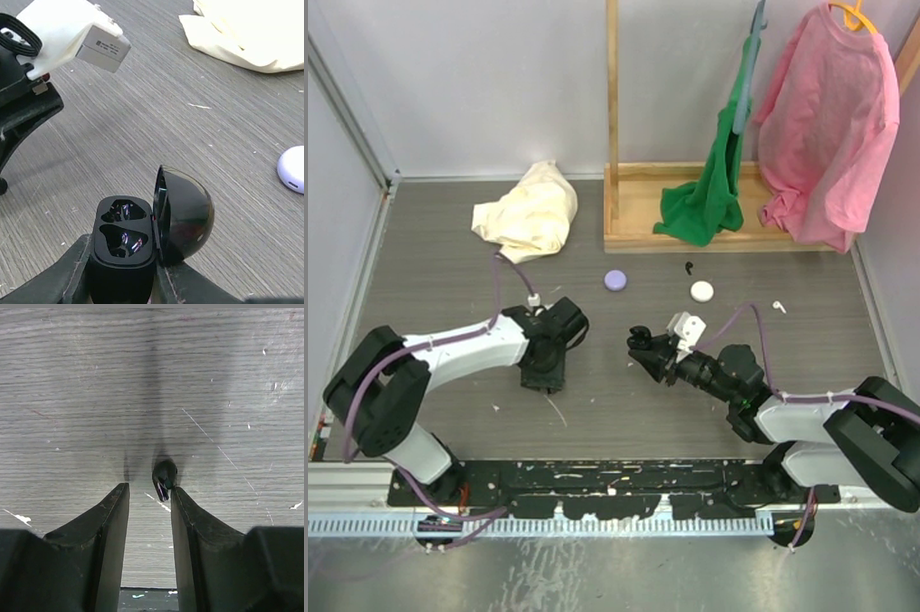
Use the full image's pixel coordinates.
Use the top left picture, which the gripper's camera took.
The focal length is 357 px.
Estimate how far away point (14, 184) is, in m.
0.314
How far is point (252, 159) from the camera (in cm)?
33.4
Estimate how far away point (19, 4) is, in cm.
53.1
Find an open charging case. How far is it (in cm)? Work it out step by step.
Pixel: (119, 282)
Opposite edges: (89, 289), (195, 179)
Size in pixels = √((195 - 89)² + (289 - 179)²) = 153 px
Real size ≈ 5.0 cm
Distance = focal length × real size / size in pixels = 357 × 5.0 / 153 = 11.7 cm
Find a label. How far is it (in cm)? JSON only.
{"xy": [104, 45], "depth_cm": 23.4}
